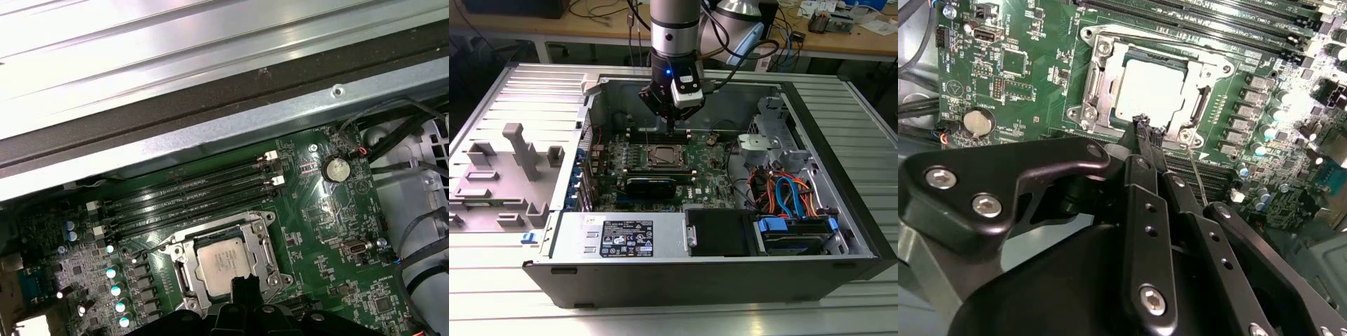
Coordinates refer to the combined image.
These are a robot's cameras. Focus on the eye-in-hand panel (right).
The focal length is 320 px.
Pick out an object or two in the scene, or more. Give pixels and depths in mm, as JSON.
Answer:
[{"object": "cpu cover", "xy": [1100, 79], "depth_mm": 211}]

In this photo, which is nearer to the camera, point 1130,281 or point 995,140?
point 1130,281

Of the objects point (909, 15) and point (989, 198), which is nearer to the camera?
point (989, 198)

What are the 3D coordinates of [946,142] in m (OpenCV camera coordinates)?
(-0.123, -0.018, 0.222)

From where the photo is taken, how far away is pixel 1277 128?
234 mm

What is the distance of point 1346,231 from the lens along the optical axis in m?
0.231

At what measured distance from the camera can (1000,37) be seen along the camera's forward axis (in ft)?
0.667

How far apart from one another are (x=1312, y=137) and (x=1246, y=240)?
154 millimetres

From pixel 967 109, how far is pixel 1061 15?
0.097 meters

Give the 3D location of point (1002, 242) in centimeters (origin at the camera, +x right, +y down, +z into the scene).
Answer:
(-2.7, 1.7, 7.2)

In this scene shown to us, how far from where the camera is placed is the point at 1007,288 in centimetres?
6.2

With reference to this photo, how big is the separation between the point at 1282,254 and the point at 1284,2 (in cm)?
18.0

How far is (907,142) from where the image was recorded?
10.07 inches

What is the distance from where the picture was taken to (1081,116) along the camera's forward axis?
22.6cm

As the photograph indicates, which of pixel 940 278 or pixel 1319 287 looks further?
pixel 1319 287

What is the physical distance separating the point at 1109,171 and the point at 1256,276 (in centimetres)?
5.9

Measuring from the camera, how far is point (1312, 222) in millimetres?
256

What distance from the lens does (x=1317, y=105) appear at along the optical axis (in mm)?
226
